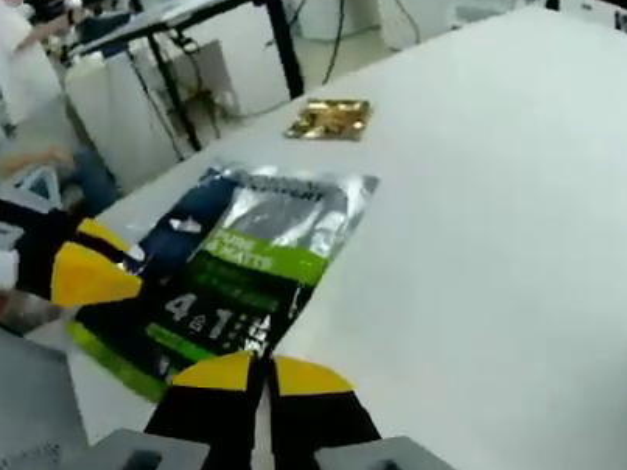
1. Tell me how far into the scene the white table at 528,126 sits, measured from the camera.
That's 0.207 m.
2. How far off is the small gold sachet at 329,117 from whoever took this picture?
0.259 m.
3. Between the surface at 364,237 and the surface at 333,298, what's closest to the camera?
The nearer one is the surface at 333,298.
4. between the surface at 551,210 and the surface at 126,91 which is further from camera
It's the surface at 126,91.
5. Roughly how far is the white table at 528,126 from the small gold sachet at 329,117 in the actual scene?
0.165 m or so.
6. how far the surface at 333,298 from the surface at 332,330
It's about 0.016 m.
